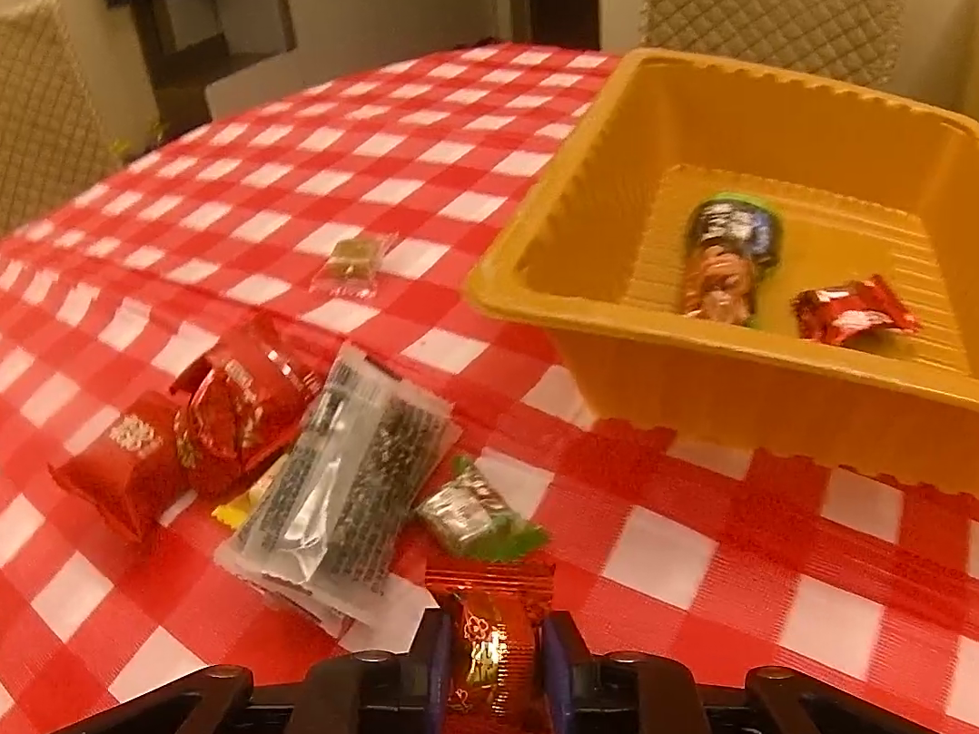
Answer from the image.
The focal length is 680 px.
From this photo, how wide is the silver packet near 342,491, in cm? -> ~4.0 cm
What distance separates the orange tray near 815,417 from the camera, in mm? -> ~189 mm
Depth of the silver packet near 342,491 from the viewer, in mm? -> ~189 mm
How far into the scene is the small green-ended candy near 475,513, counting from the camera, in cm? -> ~19.6 cm
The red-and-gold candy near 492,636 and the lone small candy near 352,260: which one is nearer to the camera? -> The red-and-gold candy
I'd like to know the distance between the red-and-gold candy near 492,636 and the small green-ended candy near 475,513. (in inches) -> ~2.6 in
